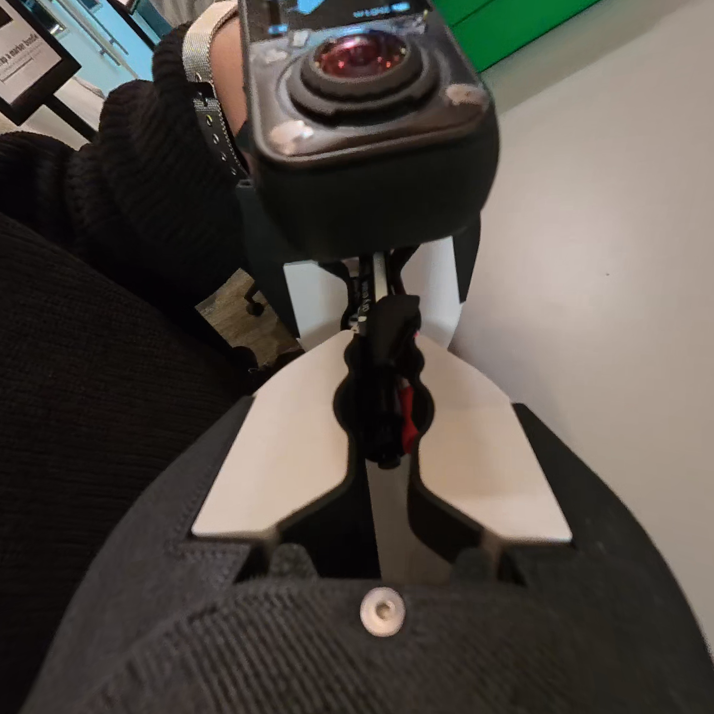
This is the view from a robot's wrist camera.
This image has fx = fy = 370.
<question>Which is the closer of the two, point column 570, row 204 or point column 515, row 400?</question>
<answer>point column 515, row 400</answer>
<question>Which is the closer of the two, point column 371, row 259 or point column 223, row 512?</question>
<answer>point column 223, row 512</answer>
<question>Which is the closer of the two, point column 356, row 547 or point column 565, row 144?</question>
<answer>point column 356, row 547</answer>
